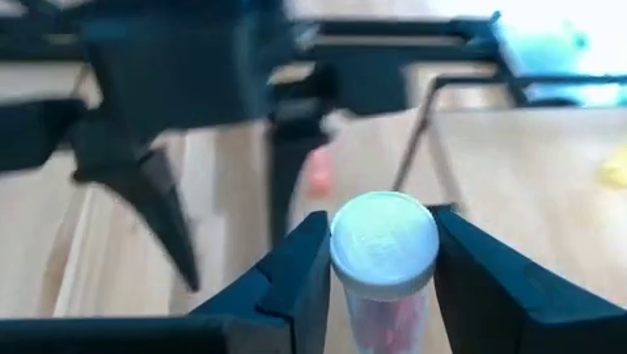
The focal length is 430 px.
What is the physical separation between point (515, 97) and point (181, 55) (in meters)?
0.494

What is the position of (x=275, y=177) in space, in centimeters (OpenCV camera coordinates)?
(-1.9, 0.0, 22.0)

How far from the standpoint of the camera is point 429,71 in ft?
1.841

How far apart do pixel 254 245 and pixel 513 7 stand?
7.855 feet

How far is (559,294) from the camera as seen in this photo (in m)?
0.062

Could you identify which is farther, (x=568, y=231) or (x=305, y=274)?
(x=568, y=231)

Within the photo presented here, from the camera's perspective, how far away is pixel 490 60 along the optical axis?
0.575 meters

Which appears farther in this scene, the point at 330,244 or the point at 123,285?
the point at 123,285

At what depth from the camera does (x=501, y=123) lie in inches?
12.17

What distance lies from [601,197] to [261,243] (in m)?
0.279

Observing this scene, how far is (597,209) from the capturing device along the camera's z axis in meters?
0.269

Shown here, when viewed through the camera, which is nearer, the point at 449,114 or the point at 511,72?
the point at 449,114

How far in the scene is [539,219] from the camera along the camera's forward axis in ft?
0.859

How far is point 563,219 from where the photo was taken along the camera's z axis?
0.863 ft

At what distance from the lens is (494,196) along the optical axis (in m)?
0.270

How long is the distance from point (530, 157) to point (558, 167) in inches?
0.79

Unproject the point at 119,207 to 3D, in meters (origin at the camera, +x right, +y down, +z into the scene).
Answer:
(-0.181, 0.028, 0.414)

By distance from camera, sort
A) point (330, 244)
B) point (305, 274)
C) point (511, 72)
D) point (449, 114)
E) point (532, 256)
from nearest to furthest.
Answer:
1. point (305, 274)
2. point (330, 244)
3. point (532, 256)
4. point (449, 114)
5. point (511, 72)

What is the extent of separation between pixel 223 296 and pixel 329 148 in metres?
0.409

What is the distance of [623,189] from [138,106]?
30.8cm

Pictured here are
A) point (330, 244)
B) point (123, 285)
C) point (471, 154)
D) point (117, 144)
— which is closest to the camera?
point (330, 244)

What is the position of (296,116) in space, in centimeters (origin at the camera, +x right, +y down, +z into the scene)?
(-0.8, -3.0, 21.0)

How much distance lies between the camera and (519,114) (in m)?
0.316
